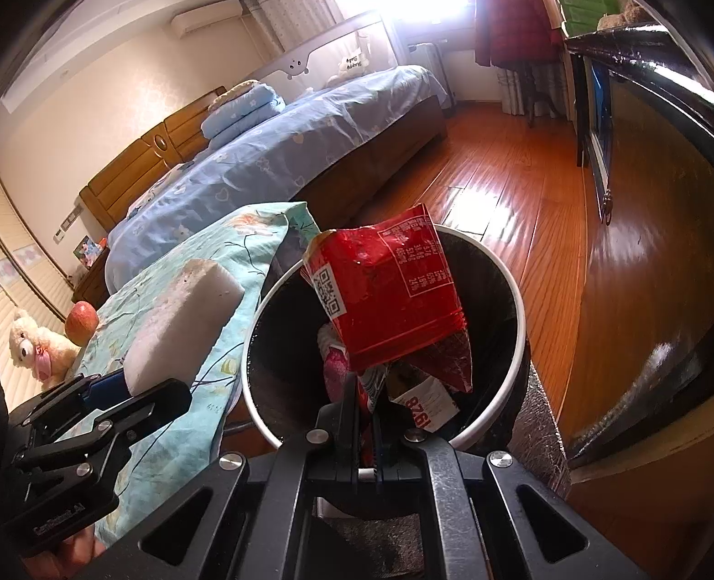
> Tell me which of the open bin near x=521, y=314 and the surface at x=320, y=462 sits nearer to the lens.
the surface at x=320, y=462
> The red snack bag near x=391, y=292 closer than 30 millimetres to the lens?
no
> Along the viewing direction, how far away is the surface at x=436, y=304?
84 millimetres
